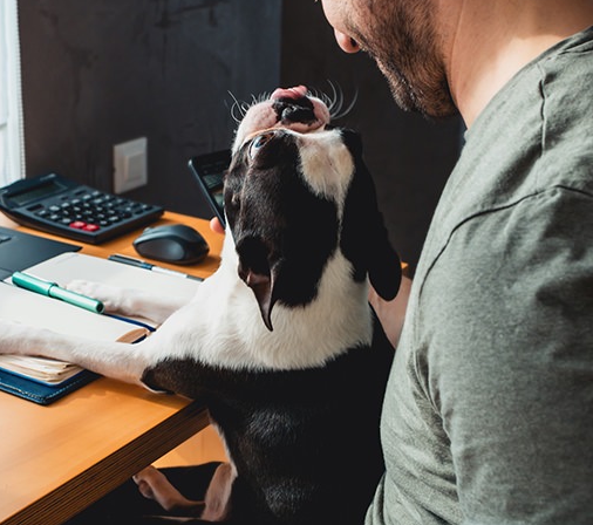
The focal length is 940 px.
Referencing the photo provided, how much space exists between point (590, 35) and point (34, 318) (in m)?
0.78

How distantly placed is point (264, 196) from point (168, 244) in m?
0.40

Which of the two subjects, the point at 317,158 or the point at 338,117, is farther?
the point at 338,117

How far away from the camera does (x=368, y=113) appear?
9.01 feet

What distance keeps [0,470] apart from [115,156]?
116 cm

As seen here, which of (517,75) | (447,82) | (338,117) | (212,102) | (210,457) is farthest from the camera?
(338,117)

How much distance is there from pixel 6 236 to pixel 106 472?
2.06ft

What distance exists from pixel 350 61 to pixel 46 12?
3.66 feet

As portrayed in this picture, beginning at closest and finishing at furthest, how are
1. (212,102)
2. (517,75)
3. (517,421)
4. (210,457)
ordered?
(517,421), (517,75), (210,457), (212,102)

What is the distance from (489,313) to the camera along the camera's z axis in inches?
25.0

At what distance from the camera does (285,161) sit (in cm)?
111

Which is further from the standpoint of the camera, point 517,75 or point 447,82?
point 447,82

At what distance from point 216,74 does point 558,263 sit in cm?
174

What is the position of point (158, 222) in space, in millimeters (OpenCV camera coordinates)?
(-239, -70, 1637)

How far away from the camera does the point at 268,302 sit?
1.06 metres

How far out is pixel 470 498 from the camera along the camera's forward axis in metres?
0.67

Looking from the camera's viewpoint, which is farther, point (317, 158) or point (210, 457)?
point (210, 457)

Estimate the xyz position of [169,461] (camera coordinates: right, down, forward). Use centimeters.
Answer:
(-23, 36, 172)

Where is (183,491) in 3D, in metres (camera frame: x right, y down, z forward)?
(-0.17, 0.34, 1.39)

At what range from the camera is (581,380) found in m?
0.60

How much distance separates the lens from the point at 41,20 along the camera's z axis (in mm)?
1748

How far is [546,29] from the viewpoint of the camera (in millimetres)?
790

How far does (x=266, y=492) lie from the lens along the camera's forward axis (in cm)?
112
